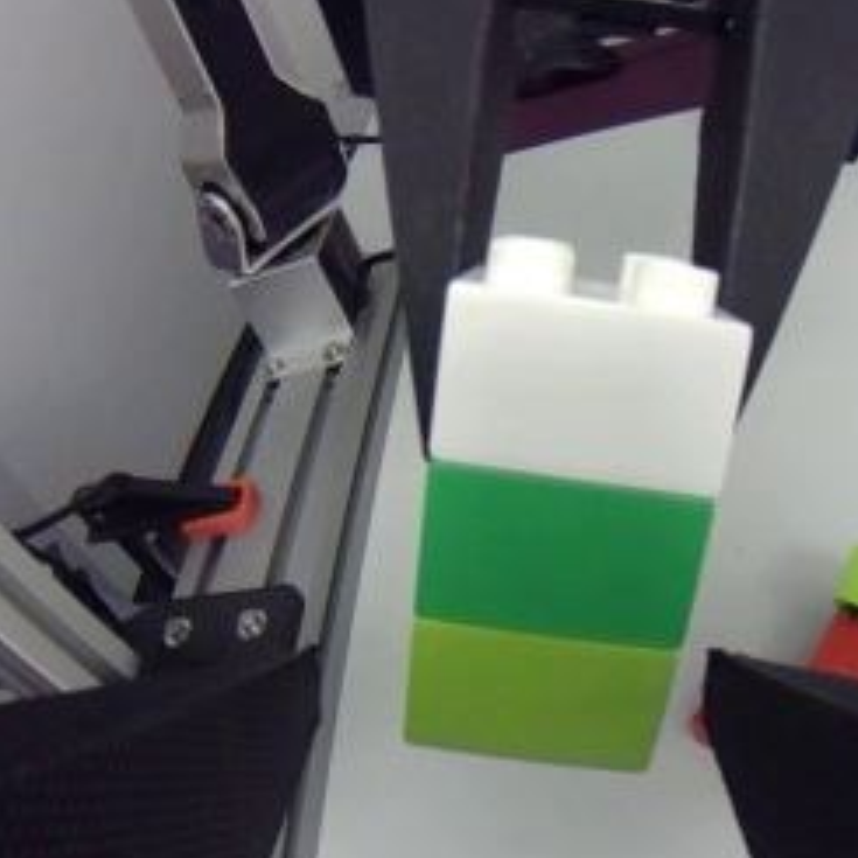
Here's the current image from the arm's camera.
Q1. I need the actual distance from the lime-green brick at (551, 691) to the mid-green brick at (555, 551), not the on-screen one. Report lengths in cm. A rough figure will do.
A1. 2 cm.

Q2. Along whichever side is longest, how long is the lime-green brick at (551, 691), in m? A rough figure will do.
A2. 0.03 m.

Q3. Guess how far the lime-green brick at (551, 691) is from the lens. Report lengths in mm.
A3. 91 mm.

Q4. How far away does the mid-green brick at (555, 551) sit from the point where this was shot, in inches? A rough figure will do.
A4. 3 in.

